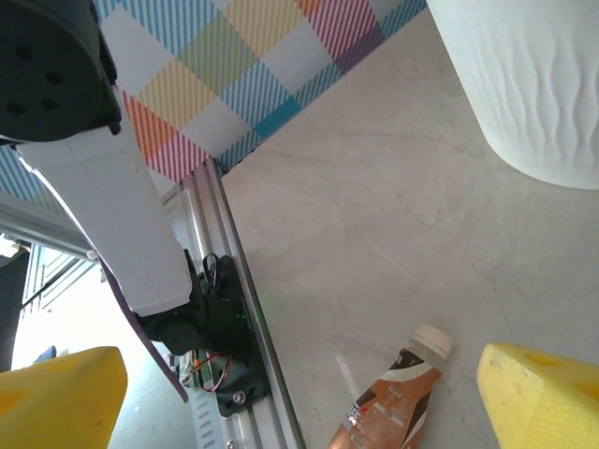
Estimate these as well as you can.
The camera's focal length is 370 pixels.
depth from camera for the surface at (22,92)
Give it in cm. Round it. Tell me briefly. -> Looks like 16 centimetres.
depth from camera for the surface at (141,299)
Give it in cm. Round it. Tell me briefly. -> Looks like 32 centimetres.
depth from camera for the surface at (239,298)
Give it in cm. Round it. Tell me briefly. -> Looks like 47 centimetres.
depth from camera for the surface at (346,195)
Give it in cm. Round it. Tell me briefly. -> Looks like 45 centimetres.
depth from camera for the surface at (230,255)
Give it in cm. Round it. Tell me briefly. -> Looks like 53 centimetres.
depth from camera for the surface at (45,253)
Give it in cm. Round it. Tell me briefly. -> Looks like 88 centimetres.
Find the depth of the surface at (506,81). Give it in cm. Round it. Tell me briefly. -> About 24 centimetres.
